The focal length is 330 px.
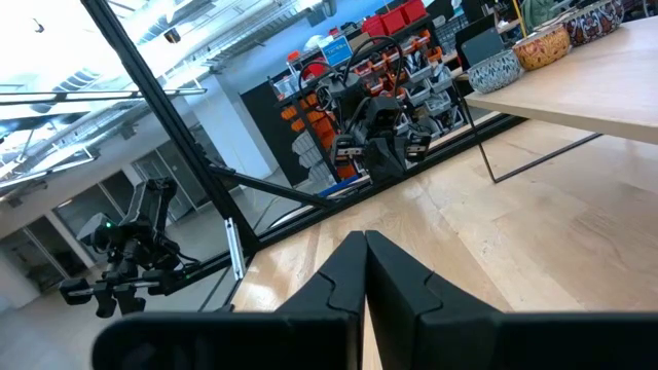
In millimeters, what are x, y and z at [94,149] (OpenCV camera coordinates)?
(-3511, -567, 4895)

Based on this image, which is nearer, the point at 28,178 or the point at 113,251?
the point at 113,251

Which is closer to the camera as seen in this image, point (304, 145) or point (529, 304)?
point (529, 304)

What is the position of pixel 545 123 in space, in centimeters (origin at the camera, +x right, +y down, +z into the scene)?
(41.7, -12.4, 63.9)

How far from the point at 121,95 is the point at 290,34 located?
253.3 cm

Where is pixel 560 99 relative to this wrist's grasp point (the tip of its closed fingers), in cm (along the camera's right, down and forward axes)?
(19.2, -9.6, 17.9)

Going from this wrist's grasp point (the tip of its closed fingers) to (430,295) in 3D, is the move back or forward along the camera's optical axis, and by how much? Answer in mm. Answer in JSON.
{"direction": "back", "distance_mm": 46}

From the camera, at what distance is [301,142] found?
2.872 metres

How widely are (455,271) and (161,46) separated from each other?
499.6 centimetres

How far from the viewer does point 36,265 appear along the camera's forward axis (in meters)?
4.752

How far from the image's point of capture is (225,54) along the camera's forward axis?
489.9cm

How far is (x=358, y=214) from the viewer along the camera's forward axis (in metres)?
0.710

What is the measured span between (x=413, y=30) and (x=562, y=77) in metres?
2.113

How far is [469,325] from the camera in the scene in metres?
0.041

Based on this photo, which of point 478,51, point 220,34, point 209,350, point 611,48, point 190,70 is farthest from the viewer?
point 190,70

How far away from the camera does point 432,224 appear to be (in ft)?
1.682

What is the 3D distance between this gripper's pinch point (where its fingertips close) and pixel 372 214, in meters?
0.568

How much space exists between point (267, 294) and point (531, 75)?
51.5 centimetres

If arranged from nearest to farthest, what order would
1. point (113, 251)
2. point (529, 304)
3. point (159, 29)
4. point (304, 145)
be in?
point (529, 304)
point (113, 251)
point (304, 145)
point (159, 29)

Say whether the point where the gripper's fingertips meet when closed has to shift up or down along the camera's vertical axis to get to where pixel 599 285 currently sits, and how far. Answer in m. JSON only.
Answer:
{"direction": "down", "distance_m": 0.064}

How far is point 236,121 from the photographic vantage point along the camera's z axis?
525.0 centimetres

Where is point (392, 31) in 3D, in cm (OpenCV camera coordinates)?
(41.3, -104.2, 220.5)

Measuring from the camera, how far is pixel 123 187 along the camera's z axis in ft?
16.534

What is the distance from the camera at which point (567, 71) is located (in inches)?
13.81

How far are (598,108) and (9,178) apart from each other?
640.6 cm

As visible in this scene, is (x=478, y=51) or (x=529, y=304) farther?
(x=478, y=51)

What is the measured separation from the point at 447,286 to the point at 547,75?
0.406 metres
